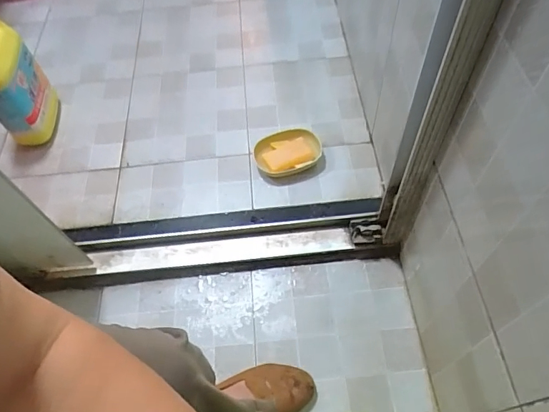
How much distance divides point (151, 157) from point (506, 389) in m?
0.82

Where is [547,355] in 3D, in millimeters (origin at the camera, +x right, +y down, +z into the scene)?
(250, 137, 384)

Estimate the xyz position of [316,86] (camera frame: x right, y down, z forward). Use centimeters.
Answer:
(10.0, -28.7, 100.7)

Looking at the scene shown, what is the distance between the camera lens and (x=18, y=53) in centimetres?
94.9

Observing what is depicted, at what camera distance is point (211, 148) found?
3.203 feet

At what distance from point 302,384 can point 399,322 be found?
0.697 feet

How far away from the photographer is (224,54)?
1136mm

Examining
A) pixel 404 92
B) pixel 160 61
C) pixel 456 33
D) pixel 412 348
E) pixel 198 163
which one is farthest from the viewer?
pixel 160 61

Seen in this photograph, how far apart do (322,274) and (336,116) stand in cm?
37.9

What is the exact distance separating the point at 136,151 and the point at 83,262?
313 mm

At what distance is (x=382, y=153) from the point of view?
933 millimetres

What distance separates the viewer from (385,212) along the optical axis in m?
0.80

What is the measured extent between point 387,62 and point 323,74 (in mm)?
201

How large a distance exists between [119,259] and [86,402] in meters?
0.62

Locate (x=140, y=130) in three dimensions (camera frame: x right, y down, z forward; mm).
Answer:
(-329, -185, 1029)

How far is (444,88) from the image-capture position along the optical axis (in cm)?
49.5

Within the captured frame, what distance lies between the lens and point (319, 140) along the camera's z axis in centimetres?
95.5

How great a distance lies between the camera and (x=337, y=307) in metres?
0.78

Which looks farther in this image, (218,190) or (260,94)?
(260,94)

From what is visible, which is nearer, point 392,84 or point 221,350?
point 221,350

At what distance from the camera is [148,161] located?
0.99 m

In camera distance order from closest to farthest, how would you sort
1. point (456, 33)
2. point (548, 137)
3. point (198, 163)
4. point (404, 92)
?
point (548, 137) < point (456, 33) < point (404, 92) < point (198, 163)
